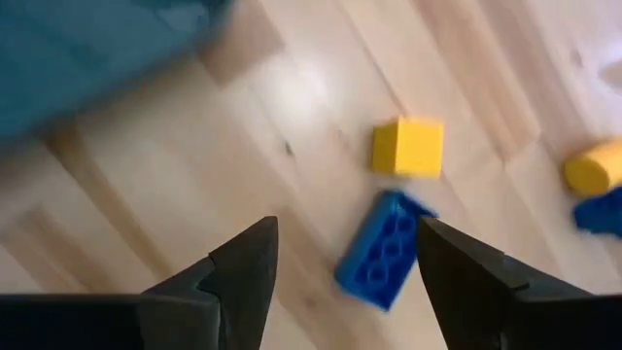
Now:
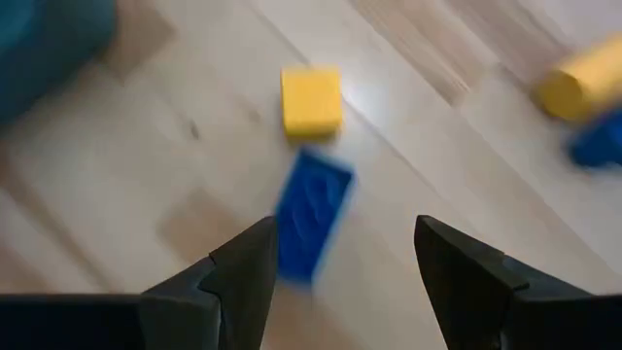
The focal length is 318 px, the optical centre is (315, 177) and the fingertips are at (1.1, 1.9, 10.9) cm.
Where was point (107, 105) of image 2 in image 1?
[201, 107]
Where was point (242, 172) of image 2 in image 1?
[327, 198]
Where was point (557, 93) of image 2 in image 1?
[583, 173]
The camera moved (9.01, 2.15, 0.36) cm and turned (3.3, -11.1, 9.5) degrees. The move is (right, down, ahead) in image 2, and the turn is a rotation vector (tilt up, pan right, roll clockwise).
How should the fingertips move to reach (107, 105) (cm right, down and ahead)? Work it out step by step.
Match in image 1: (201, 107)
Lens distortion: small
With the camera's turn undone = (201, 107) rotated by (-3.3, 11.1, -9.5) degrees = (259, 143)
Disparity in x = 259 - 107 = 152 px
Pixels from centre = 259 - 315 = -56 px
Depth = (focal length × move right - pixels from centre × move ahead) / disparity = (318 × 9.01 - (-56) × 0.36) / 152 = (2865.18 - (-20.16)) / 152 = 2885.34 / 152 = 19.0 cm
Right of the camera ≈ -12.6 cm
Down from the camera ≈ -4.4 cm
Offset = (right, down, depth) - fingertips = (-12.6, -4.4, 19.0) - (1.1, 1.9, 10.9) = (-13.7, -6.3, 8.1) cm
If I closed now, would that point be between the fingertips? no
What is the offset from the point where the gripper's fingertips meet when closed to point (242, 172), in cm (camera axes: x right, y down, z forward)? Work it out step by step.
Match in image 1: (327, 198)
Lens distortion: small
With the camera's turn undone = (327, 198) rotated by (-3.3, 11.1, -9.5) degrees = (395, 210)
Disparity in x = 395 - 242 = 153 px
Pixels from centre = 395 - 315 = 80 px
Depth = (focal length × move right - pixels from centre × move ahead) / disparity = (318 × 9.01 - 80 × 0.36) / 153 = (2865.18 - 28.8) / 153 = 2836.38 / 153 = 18.5 cm
Right of the camera = (x - centre x) × depth / focal length = (242 - 315) × 18.5 / 318 = -4.2 cm
Down from the camera = (y - centre y) × depth / focal length = (172 - 177) × 18.5 / 318 = -0.3 cm
Offset = (right, down, depth) - fingertips = (-4.2, -0.3, 18.5) - (1.1, 1.9, 10.9) = (-5.3, -2.2, 7.6) cm
If I closed now, would that point be between the fingertips? no
